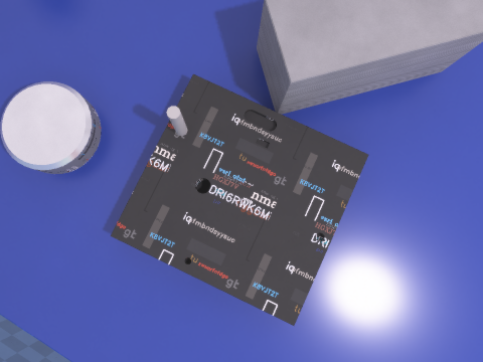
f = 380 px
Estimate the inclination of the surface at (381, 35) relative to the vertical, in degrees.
90

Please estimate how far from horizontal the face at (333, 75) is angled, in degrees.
89

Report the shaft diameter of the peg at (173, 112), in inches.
0.4

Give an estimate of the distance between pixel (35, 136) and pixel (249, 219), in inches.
8.3

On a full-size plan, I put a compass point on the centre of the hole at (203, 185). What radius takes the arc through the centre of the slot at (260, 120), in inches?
3.3

